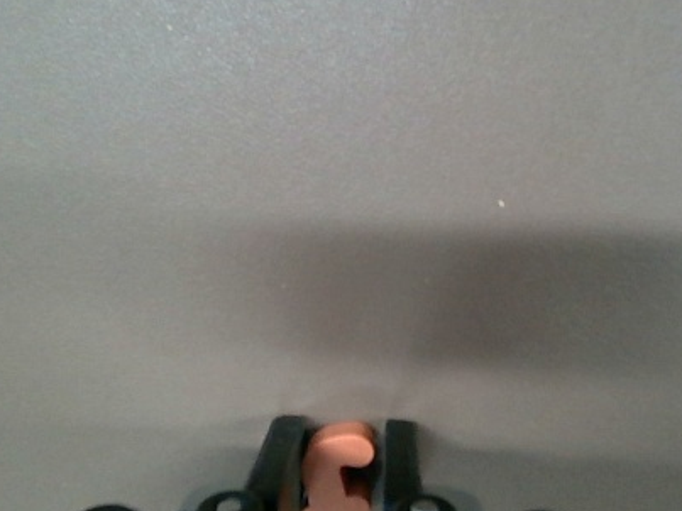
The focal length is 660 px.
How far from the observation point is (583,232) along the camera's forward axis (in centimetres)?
14.4

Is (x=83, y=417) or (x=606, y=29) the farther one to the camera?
(x=83, y=417)

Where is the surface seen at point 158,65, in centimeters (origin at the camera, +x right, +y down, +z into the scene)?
(-4.1, -4.3, 14.8)

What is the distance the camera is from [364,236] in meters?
0.150

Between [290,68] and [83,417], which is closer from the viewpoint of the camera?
[290,68]

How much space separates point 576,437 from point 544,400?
1.2cm

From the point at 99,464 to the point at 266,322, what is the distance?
57mm

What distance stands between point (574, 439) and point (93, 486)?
0.119 metres

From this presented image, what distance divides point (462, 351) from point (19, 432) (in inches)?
4.37

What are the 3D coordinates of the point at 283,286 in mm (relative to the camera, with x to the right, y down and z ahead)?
(-13, 7, 155)

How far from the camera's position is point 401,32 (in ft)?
0.462

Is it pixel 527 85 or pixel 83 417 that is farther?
pixel 83 417

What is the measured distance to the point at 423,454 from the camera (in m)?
0.159

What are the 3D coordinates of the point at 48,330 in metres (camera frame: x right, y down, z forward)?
(-0.070, 0.018, 0.163)

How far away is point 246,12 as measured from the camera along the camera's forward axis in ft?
0.472

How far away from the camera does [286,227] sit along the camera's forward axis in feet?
0.498

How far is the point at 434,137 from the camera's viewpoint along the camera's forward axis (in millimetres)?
144

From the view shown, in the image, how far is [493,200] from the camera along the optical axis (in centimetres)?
14.5

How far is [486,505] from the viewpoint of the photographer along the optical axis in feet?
0.523

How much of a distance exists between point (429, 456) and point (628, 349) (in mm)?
53

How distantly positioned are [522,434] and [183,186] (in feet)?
0.322
